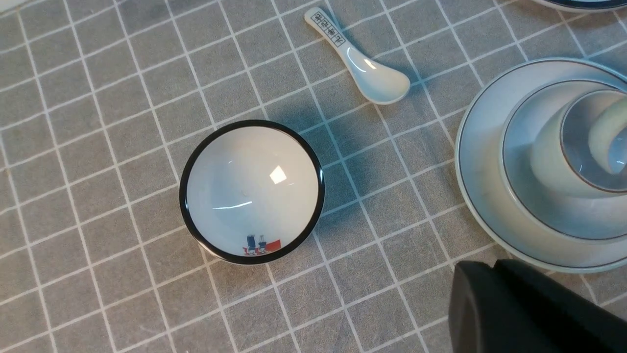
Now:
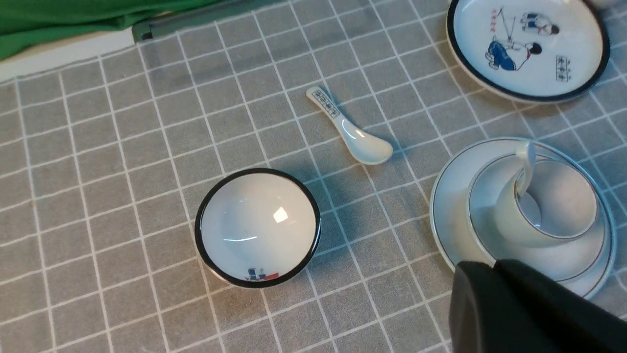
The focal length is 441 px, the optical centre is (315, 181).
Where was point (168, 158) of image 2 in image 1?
[149, 108]
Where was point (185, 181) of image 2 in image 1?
[171, 135]
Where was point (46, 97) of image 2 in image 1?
[7, 44]
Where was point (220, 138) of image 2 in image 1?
[206, 80]
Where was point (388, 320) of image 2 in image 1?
[407, 284]
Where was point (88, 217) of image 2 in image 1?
[68, 184]
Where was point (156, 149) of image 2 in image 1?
[134, 99]
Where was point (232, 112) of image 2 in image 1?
[218, 46]
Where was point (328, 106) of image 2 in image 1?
[331, 32]
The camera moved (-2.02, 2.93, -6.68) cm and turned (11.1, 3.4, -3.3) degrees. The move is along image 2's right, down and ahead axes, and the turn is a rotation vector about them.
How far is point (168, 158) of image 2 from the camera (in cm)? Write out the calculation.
In image 1: (149, 108)
Lens distortion: small
Without the rotation = (149, 108) rotated by (-11.1, -3.4, 3.3) degrees = (123, 183)
Shift in x = 123 - 168 = -45 px
Pixels from centre = 123 - 315 = -192 px
Depth = (focal length × move right - pixels from centre × move ahead) / shift = (441 × (-2.02) - (-192) × (-6.68)) / (-45) = (-890.82 - 1282.56) / (-45) = -2173.38 / (-45) = 48.3 cm
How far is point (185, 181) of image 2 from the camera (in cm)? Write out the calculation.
In image 1: (171, 135)
Lens distortion: small
Without the rotation = (171, 135) rotated by (-11.1, -3.4, 3.3) degrees = (142, 211)
Shift in x = 142 - 185 = -43 px
Pixels from centre = 142 - 315 = -173 px
Depth = (focal length × move right - pixels from centre × move ahead) / shift = (441 × (-2.02) - (-173) × (-6.68)) / (-43) = (-890.82 - 1155.64) / (-43) = -2046.46 / (-43) = 47.6 cm
